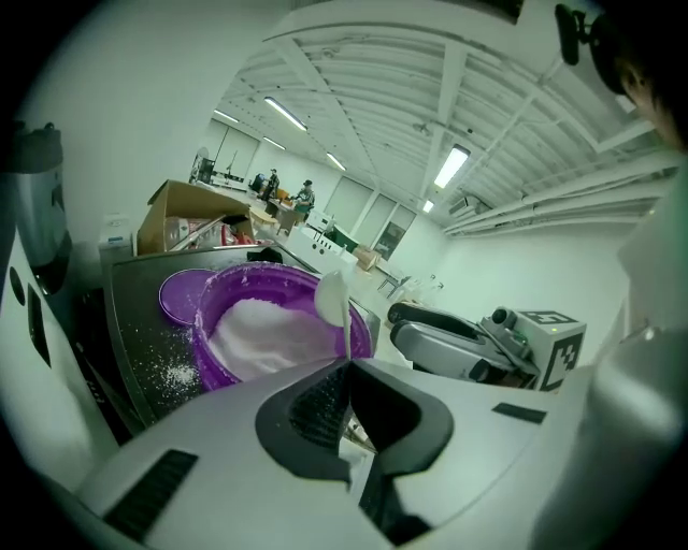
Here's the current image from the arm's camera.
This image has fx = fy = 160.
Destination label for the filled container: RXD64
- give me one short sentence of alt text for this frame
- A gripper holds a white scoop over a purple tub of white powder in a large white room.
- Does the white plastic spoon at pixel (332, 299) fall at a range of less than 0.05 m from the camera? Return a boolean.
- False
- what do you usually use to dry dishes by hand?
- a dish towel
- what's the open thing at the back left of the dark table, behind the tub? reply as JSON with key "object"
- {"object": "cardboard box"}
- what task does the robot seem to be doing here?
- scooping white powder
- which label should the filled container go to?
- RXD64
